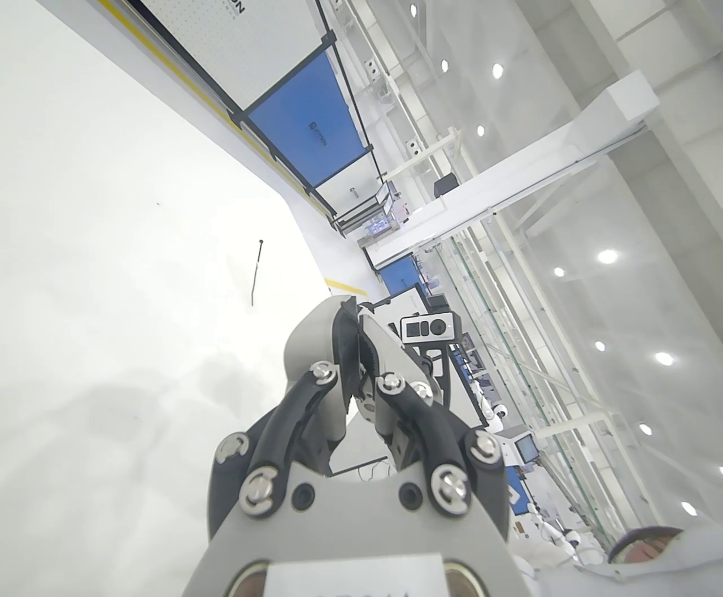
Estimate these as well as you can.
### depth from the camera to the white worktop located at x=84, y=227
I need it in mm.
201 millimeters.

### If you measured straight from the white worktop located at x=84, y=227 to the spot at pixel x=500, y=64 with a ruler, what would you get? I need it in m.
4.339 meters.

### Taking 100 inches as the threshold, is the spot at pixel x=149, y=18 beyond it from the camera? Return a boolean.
False

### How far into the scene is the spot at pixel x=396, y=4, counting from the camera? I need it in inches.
156.6 inches.

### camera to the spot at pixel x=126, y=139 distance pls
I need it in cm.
27.4 centimeters.

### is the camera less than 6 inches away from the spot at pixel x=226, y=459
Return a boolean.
True

